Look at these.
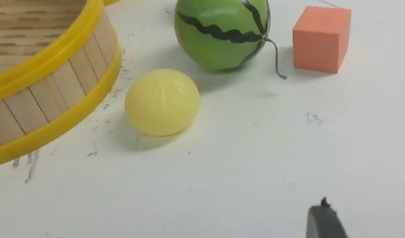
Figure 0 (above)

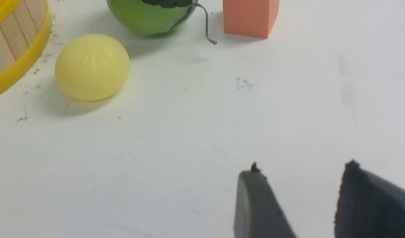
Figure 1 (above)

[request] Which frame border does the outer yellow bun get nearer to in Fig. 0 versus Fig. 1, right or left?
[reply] Right.
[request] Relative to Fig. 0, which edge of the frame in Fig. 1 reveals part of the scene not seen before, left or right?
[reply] Right.
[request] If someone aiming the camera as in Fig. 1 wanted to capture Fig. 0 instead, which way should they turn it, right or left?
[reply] Left.
